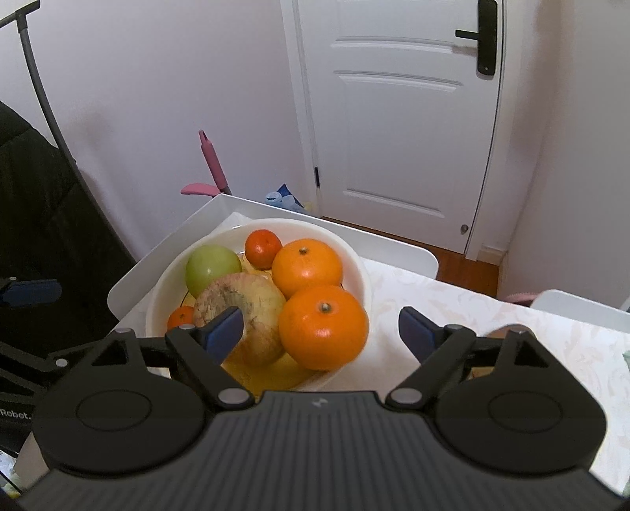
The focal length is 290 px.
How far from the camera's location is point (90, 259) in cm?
47.8

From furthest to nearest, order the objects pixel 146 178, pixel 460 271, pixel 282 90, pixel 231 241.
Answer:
pixel 460 271
pixel 282 90
pixel 146 178
pixel 231 241

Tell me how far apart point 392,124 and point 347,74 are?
0.256 m

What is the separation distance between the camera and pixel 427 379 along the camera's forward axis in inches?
2.47

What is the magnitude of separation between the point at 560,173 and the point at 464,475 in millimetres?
849

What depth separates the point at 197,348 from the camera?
7.7 cm

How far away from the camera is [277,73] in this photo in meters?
0.998

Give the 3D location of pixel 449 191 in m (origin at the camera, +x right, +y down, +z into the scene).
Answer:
(0.523, -0.215, 1.090)

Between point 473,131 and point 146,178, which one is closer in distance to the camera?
point 146,178

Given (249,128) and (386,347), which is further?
(249,128)

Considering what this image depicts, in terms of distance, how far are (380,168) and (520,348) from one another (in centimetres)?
118.6

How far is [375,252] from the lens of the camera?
0.926ft

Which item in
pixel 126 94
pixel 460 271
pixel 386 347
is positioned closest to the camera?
pixel 386 347

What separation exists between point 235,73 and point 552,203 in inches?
41.39

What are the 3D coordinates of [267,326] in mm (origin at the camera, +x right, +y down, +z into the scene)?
(-34, 54, 187)

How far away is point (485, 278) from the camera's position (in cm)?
115.0

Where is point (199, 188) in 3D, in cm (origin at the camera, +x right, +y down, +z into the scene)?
(-23.3, -10.9, 52.8)

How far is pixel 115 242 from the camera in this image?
536mm

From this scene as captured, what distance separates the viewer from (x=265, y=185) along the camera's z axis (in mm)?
1165

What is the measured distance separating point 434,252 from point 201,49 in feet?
4.054

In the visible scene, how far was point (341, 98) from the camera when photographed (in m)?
1.056

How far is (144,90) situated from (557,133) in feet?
3.777

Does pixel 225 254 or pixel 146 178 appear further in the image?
pixel 146 178
